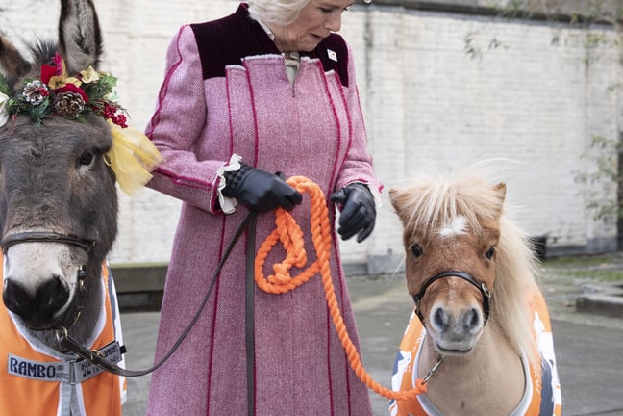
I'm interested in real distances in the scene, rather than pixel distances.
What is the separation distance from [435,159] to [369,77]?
62.7 inches

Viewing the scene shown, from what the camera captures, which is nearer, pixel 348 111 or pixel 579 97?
pixel 348 111

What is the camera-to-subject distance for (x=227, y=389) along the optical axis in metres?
2.54

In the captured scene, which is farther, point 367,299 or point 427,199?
point 367,299

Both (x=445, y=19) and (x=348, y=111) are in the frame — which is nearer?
(x=348, y=111)

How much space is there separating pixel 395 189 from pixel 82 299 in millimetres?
1130

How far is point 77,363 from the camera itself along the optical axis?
2.57 meters

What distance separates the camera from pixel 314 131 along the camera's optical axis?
2597 mm

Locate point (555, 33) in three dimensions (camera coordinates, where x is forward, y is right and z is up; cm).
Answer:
(1351, 363, 260)

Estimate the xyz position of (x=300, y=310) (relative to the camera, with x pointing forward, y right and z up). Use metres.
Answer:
(2.59, -0.03, -0.30)

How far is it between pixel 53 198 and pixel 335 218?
904 mm

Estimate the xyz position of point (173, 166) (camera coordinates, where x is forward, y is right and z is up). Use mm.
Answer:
(2469, -384, 116)

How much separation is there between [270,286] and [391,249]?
9.97 meters

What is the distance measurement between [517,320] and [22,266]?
5.39 ft

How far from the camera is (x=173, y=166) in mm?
2469

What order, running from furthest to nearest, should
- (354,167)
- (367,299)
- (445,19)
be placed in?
(445,19), (367,299), (354,167)

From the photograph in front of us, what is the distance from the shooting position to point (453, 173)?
306cm

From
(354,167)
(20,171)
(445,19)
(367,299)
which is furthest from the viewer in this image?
(445,19)

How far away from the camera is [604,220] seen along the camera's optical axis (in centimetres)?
1394

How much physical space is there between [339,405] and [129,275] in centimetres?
693

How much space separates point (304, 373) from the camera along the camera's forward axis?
2573 mm

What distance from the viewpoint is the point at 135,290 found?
9.34 m

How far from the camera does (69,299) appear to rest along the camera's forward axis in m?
2.14
